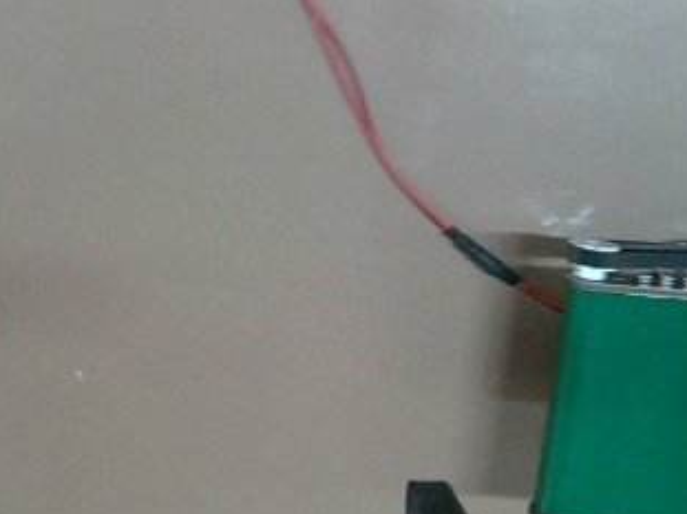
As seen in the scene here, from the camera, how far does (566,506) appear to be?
575 millimetres

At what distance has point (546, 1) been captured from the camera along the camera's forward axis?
561 millimetres

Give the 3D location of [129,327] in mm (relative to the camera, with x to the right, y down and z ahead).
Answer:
(-144, 47, 566)

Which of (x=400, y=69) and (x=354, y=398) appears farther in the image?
(x=354, y=398)

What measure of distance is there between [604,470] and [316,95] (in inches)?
11.59

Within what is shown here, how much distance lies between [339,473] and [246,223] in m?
0.19

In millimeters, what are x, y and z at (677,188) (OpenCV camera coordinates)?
(220, -47, 607)

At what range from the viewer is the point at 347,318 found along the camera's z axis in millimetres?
590

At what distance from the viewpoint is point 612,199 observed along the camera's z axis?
60.2 cm

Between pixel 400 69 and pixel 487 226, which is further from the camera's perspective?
pixel 487 226

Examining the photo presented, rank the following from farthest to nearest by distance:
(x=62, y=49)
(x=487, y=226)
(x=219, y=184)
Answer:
(x=487, y=226)
(x=219, y=184)
(x=62, y=49)

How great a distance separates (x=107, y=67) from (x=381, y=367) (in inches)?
10.73

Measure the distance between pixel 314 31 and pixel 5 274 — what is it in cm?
25.7

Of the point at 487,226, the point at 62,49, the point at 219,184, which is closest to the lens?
the point at 62,49

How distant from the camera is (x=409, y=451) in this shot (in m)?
0.62

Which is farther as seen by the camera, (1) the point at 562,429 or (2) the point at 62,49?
(1) the point at 562,429

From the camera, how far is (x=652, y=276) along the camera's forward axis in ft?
1.83

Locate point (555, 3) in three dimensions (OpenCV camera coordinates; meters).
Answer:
(0.135, -0.164, 0.563)

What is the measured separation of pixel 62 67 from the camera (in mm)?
517

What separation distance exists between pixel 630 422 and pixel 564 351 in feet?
0.20

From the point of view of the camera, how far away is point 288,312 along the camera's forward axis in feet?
1.91

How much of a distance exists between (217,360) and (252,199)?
4.45 inches

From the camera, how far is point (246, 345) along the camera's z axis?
583mm
